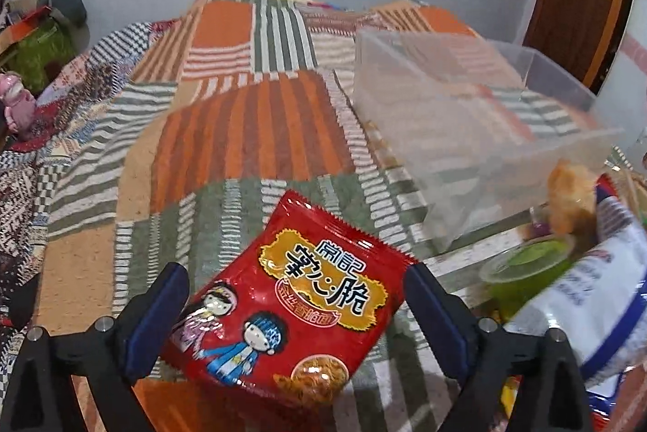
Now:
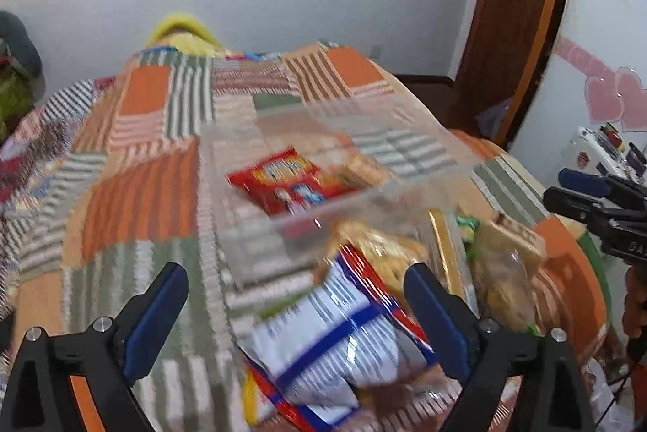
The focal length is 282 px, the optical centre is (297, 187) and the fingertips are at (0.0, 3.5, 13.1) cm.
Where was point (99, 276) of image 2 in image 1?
[189, 225]
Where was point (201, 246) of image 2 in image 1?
[364, 189]
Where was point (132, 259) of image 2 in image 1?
[254, 202]
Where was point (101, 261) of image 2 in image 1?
[192, 205]
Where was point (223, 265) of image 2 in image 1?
[409, 216]
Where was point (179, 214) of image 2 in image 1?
[320, 147]
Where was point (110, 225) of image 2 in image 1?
[207, 156]
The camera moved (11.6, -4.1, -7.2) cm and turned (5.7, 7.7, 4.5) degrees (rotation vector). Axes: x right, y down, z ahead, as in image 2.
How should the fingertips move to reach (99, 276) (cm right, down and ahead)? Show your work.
In image 1: (189, 225)
Lens distortion: too large to triangulate
Depth: about 22.2 cm
Right of the camera: about -20.0 cm
Down from the camera: about 8.9 cm
Offset = (right, down, depth) - fingertips = (-20.0, 8.9, 22.2) - (0.0, 3.5, 13.1) = (-20.0, 5.4, 9.1) cm
Would the fingertips close on that exact spot? no
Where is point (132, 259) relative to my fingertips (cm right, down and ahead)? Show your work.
In image 1: (254, 202)
Lens distortion: too large to triangulate
Depth: about 23.9 cm
Right of the camera: about -16.5 cm
Down from the camera: about 7.2 cm
Offset = (right, down, depth) - fingertips = (-16.5, 7.2, 23.9) - (0.0, 3.5, 13.1) = (-16.5, 3.7, 10.8) cm
Would the fingertips close on that exact spot? no
